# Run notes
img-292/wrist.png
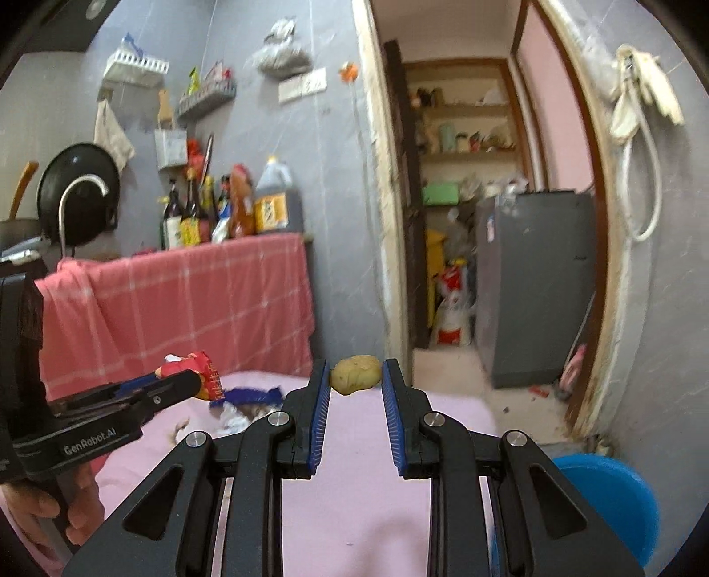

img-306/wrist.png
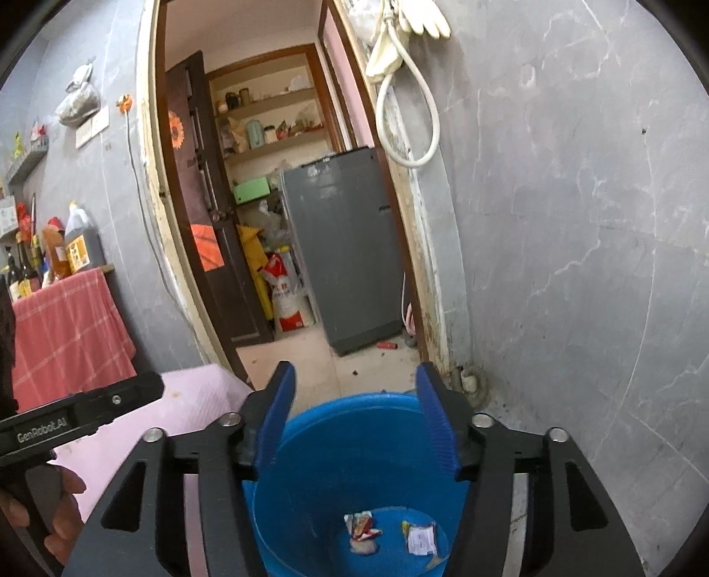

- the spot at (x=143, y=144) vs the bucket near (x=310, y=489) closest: The bucket near (x=310, y=489).
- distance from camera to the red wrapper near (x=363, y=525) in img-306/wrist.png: 340 millimeters.
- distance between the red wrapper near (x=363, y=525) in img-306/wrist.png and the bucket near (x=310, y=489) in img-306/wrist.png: 146 millimeters.
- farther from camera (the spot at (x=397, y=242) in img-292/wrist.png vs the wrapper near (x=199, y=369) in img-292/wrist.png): The spot at (x=397, y=242) in img-292/wrist.png.
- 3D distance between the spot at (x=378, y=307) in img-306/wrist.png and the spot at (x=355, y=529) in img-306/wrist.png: 947 millimeters.
